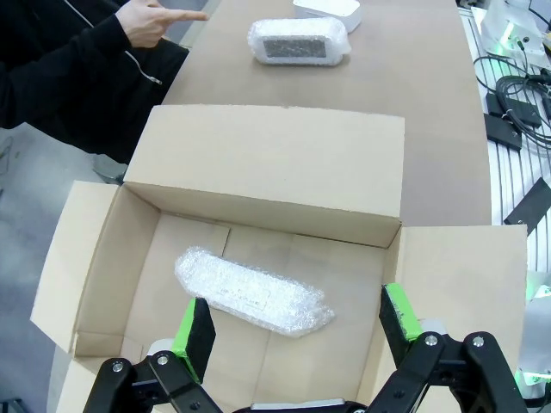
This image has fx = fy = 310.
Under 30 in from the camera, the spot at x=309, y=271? Yes
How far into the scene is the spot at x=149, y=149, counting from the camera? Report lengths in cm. The spot at x=149, y=149 sits about 38.8 cm away.
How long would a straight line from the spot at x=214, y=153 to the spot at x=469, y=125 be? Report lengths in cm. That's roughly 39.7 cm.
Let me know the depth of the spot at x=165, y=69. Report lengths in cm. Roughly 69.9 cm from the viewpoint.
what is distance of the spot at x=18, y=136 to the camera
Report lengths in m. The spot at x=18, y=136 sits about 2.286 m away.
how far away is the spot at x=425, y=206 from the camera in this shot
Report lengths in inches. I'd say 15.6 in.
